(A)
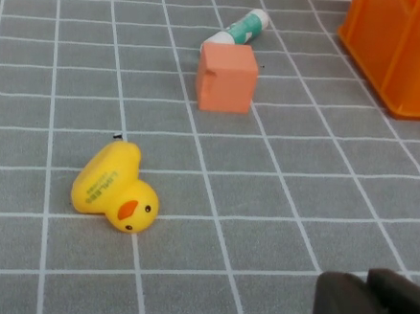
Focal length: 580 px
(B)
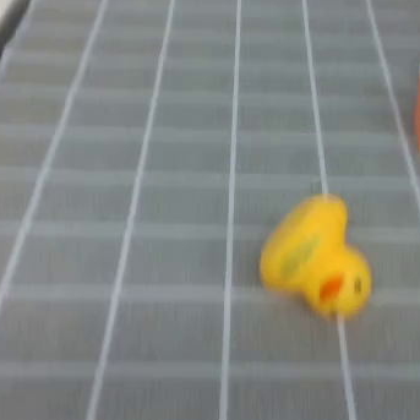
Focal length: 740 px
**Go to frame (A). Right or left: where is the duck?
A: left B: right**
A

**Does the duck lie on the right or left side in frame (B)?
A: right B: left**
A

